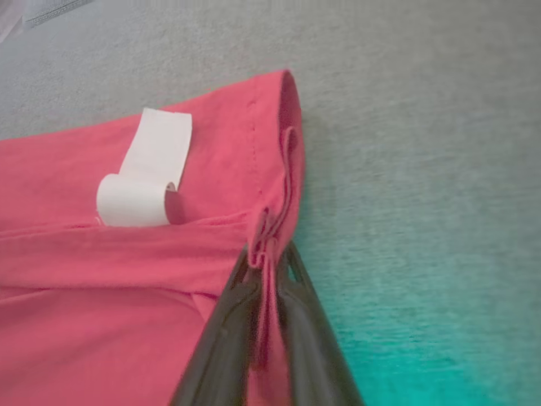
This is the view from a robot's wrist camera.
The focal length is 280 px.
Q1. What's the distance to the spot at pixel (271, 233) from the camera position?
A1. Its depth is about 9 centimeters.

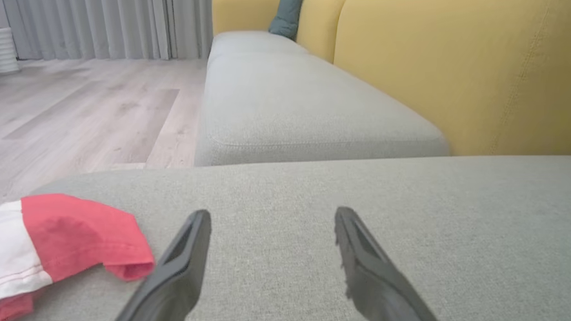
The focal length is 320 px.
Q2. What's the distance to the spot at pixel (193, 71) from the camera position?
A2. Its depth is about 299 centimeters.

